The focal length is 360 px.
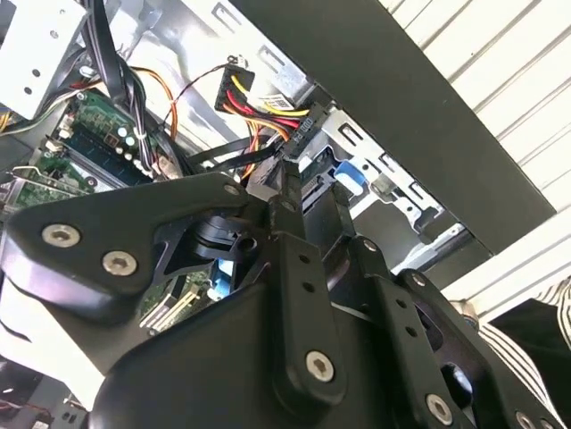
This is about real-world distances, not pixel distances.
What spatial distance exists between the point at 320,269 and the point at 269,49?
0.094 metres

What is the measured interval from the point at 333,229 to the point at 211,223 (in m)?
0.050

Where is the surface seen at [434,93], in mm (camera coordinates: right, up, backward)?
(61, 49, -143)

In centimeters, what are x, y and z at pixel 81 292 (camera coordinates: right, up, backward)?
(-3.5, -1.4, -6.1)

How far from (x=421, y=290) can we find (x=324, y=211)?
0.052m

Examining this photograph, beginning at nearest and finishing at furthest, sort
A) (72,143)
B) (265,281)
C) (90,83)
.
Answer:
(265,281) < (90,83) < (72,143)

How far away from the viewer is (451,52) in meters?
0.298

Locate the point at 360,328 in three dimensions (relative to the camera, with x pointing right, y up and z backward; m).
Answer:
(0.019, -0.028, -0.087)

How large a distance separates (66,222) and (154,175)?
224 millimetres

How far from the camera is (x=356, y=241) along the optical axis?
12.4 centimetres

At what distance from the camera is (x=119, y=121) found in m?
0.313

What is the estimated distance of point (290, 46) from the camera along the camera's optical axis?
13.6 centimetres

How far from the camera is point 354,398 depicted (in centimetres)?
6.8

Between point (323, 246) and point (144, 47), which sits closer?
point (323, 246)

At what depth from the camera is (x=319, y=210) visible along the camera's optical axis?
0.153m

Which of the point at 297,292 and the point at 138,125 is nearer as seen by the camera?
the point at 297,292

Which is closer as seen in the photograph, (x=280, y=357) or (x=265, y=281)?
(x=280, y=357)

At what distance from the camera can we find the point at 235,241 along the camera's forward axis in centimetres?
11.2

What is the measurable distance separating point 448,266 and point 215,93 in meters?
0.237

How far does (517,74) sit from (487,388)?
31.5 centimetres

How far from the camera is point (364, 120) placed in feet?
0.490

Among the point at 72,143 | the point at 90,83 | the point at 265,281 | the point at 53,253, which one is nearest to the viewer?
the point at 53,253

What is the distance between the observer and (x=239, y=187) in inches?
4.60
